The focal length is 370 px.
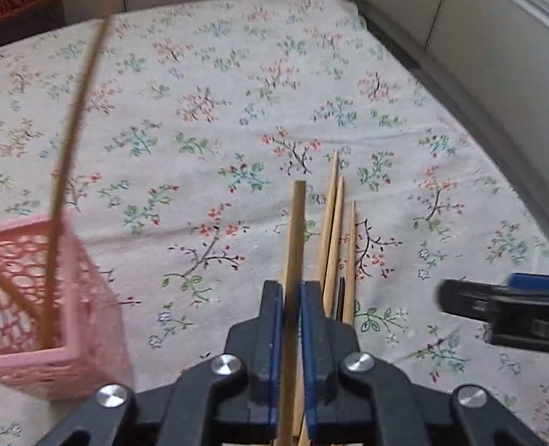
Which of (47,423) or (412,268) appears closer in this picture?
(47,423)

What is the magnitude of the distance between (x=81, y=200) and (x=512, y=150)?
2.912 feet

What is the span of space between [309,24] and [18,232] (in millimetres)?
454

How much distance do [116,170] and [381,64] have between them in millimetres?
334

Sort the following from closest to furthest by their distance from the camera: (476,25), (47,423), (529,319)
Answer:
(529,319) < (47,423) < (476,25)

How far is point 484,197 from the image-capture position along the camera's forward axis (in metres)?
0.308

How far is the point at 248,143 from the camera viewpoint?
1.068 ft

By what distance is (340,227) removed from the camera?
0.933 ft

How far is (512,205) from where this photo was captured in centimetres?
30.5

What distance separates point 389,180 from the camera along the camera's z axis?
31.6cm

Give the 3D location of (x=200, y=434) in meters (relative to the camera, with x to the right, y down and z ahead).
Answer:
(-0.014, 0.040, 0.060)

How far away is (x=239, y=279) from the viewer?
0.834 feet

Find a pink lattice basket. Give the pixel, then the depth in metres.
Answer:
(33, 308), 0.177 metres

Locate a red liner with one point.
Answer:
(18, 8)

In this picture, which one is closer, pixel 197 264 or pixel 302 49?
pixel 197 264

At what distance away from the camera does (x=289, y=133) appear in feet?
1.101

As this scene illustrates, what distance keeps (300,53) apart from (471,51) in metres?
0.611

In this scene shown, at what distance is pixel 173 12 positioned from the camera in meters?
0.451

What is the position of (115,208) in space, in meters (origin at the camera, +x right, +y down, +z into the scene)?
(-0.129, -0.011, 0.276)
